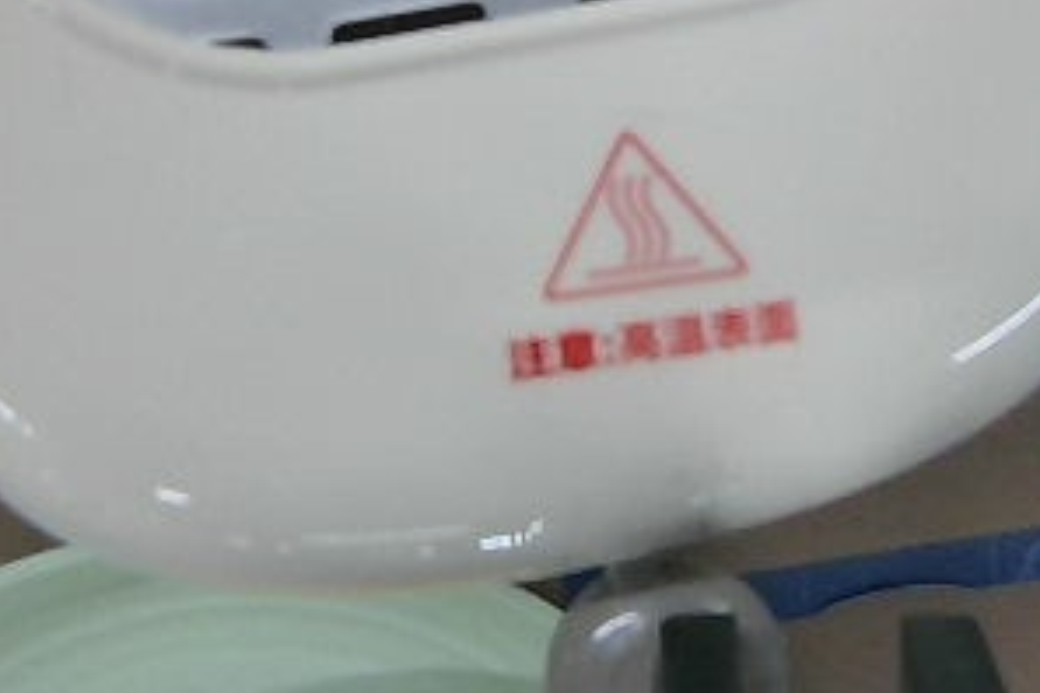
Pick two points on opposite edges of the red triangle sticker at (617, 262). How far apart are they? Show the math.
True size ≈ 1.3 cm
Edges: (577, 300), (691, 196)
Size in pixels = √((691 - 577)² + (300 - 196)²) = 154 px
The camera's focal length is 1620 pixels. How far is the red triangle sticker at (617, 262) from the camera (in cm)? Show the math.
Depth = focal length × true size / size in pixels = 1620 × 1.3 / 154 = 13.7 cm
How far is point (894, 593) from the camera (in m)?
0.304
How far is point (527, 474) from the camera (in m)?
0.140
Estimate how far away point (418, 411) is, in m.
0.138
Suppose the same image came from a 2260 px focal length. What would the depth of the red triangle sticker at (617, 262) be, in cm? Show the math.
Depth = focal length × true size / size in pixels = 2260 × 1.3 / 154 = 19.1 cm
